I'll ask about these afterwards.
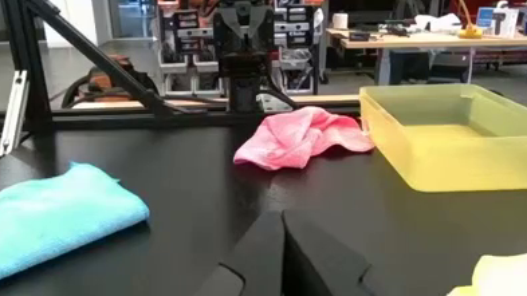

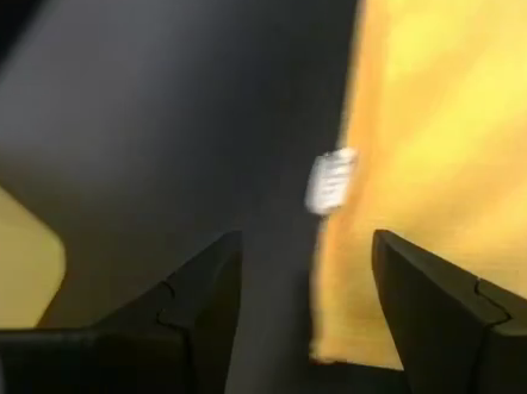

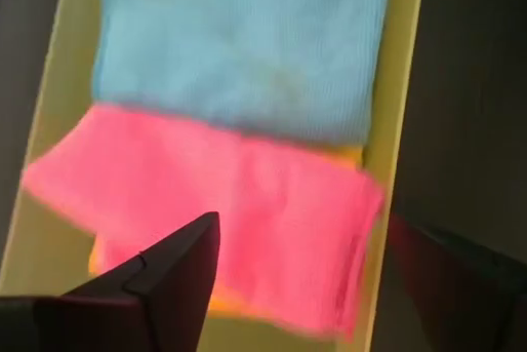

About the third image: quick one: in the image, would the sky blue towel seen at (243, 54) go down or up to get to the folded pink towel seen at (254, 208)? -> down
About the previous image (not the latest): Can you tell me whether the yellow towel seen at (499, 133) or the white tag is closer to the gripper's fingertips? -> white tag
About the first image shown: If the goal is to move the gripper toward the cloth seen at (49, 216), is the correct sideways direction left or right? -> left
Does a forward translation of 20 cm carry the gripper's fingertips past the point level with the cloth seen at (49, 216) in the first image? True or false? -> False
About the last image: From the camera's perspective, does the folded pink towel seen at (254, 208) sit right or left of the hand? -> left
